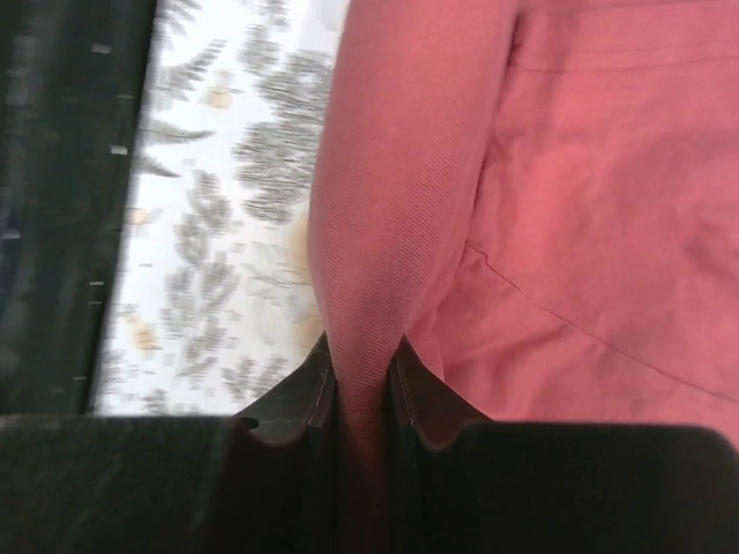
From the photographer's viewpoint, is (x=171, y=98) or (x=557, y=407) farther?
(x=171, y=98)

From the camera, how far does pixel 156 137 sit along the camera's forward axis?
22.5 centimetres

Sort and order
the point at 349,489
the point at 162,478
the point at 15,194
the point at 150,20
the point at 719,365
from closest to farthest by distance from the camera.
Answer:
the point at 162,478, the point at 349,489, the point at 719,365, the point at 150,20, the point at 15,194

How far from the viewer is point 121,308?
0.237 metres

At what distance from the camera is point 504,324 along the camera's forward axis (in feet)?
0.640

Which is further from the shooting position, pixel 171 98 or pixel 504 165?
pixel 171 98

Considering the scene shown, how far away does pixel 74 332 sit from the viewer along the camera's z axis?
0.804 feet

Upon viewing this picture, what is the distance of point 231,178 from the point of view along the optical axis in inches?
8.65

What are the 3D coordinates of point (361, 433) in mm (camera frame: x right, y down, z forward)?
(-2, 35, 106)

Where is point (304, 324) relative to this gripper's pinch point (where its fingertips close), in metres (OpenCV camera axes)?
(-0.030, 0.002, 0.071)

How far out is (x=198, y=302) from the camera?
22.9 cm

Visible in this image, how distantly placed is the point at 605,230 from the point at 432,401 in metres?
0.138

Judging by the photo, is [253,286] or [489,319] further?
[253,286]

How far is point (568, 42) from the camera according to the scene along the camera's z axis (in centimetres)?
18.1

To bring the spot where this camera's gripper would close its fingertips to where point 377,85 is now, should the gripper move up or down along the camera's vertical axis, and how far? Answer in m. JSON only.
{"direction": "up", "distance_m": 0.063}

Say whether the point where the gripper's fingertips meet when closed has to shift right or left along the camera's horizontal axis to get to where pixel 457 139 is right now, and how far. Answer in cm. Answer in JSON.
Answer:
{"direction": "right", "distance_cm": 2.2}

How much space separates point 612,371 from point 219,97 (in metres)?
0.218

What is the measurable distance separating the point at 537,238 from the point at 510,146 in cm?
4.0

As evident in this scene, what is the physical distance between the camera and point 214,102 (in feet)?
0.715

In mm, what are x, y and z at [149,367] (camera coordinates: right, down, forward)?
(-116, 45, 238)

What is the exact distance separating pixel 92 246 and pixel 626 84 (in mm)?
264

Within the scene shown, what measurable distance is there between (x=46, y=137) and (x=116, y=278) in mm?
83

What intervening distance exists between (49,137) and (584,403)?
294 millimetres

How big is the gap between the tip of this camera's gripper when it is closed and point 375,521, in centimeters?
5.6

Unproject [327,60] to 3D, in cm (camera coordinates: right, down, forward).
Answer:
(-1.9, -10.1, 20.6)

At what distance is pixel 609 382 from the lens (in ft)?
0.629

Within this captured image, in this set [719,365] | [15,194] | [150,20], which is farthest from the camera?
[15,194]
